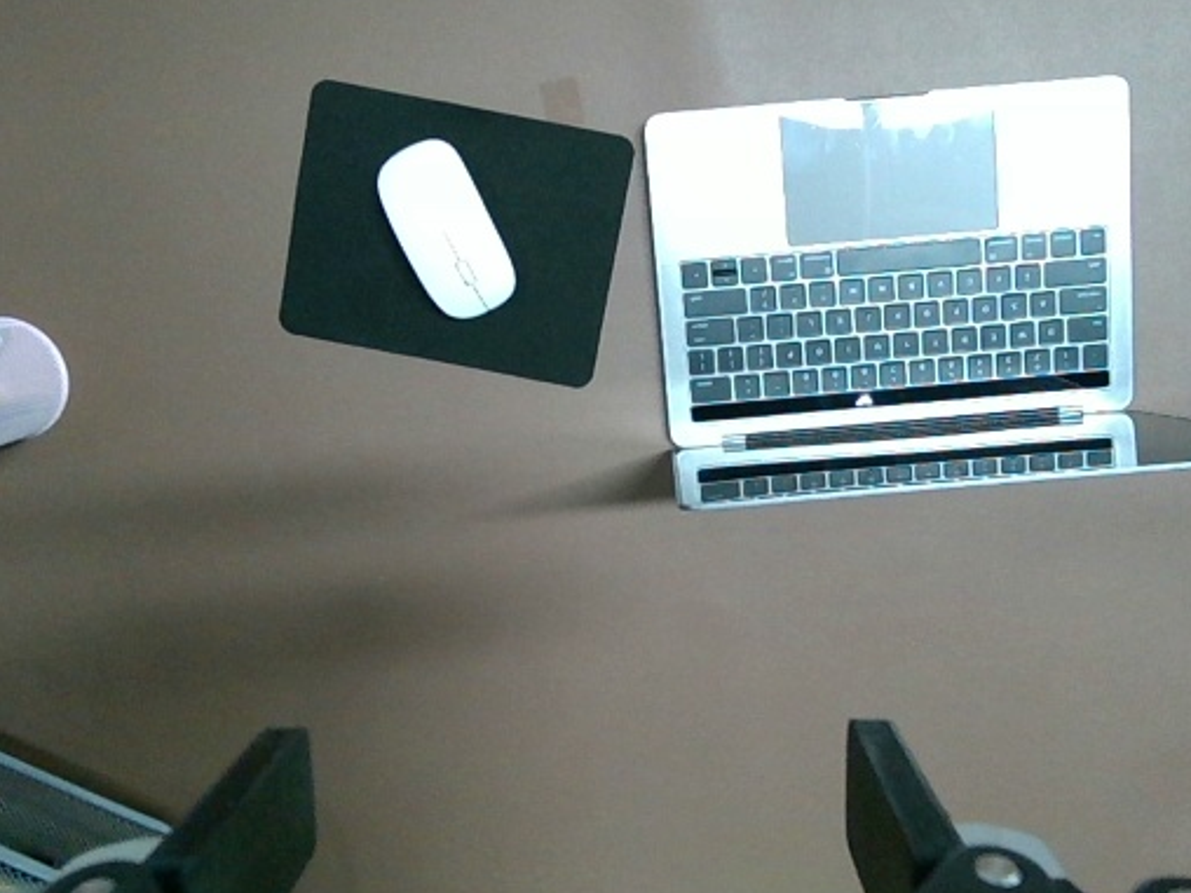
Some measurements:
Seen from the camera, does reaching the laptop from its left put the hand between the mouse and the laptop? Yes.
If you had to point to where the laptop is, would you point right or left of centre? Right.
